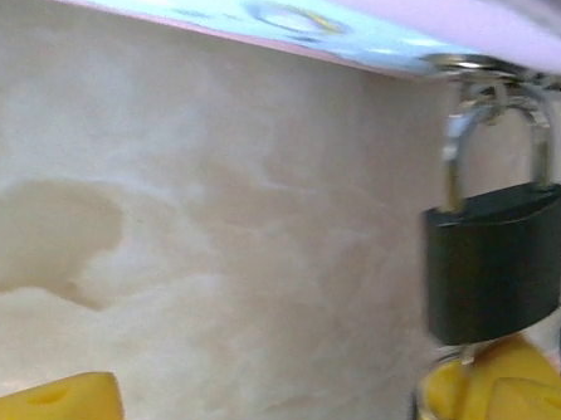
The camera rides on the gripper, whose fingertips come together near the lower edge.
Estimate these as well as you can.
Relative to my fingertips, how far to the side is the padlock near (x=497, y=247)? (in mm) I'd say 37 mm to the right.
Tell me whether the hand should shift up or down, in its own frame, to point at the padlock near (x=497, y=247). Move up.
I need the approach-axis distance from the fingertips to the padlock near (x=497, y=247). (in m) The padlock near (x=497, y=247) is 0.014 m ahead.
